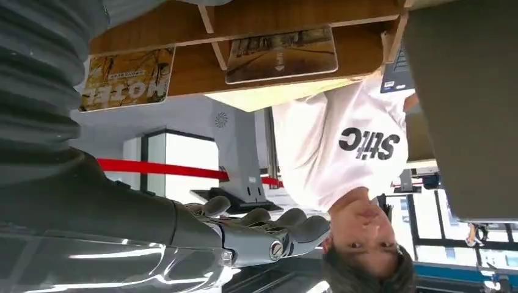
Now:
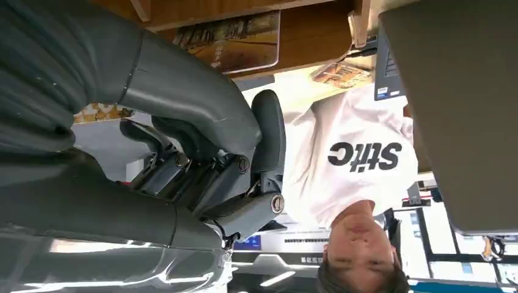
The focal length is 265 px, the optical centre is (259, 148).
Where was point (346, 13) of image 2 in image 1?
[379, 33]
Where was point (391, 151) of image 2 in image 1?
[390, 142]
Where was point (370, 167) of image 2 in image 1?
[371, 156]
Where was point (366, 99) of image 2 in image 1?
[375, 90]
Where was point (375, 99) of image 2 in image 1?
[381, 91]
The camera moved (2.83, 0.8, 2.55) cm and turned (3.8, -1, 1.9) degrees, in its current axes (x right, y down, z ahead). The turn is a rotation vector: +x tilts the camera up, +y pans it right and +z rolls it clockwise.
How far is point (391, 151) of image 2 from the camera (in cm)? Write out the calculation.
In image 1: (390, 142)
Lens distortion: small
With the camera's turn undone = (390, 142) rotated by (-3.8, 1, -1.9) degrees = (396, 155)
Disparity in x = 396 - 391 = 5 px, too small to triangulate
Estimated depth: about 61.6 cm
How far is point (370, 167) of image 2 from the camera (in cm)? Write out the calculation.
In image 1: (371, 156)
Lens distortion: small
With the camera's turn undone = (371, 156) rotated by (-3.8, 1, -1.9) degrees = (377, 170)
Disparity in x = 377 - 370 = 7 px, too small to triangulate
Estimated depth: about 62.1 cm
